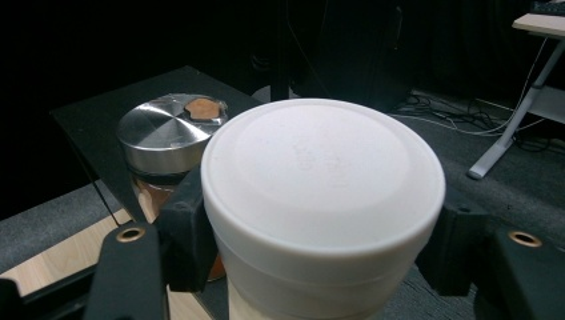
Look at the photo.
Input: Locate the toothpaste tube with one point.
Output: There isn't a toothpaste tube in this view.
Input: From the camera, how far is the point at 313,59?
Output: About 5.7 feet from the camera.
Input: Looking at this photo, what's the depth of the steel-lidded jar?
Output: The camera is 0.4 feet from the steel-lidded jar.
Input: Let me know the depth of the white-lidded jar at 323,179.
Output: I'd estimate 0.2 feet.
